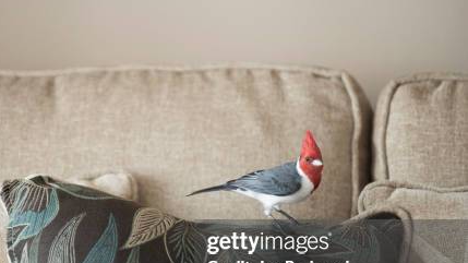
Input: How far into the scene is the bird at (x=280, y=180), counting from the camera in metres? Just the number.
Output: 1.24
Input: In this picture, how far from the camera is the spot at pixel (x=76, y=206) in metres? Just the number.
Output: 1.24
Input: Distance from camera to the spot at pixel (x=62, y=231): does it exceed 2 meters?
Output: no
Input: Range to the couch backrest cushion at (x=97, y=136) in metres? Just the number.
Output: 1.50
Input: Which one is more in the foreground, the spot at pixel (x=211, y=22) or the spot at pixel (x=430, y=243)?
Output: spot at pixel (x=430, y=243)
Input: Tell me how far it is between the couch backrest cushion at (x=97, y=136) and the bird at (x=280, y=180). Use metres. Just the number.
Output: 0.34
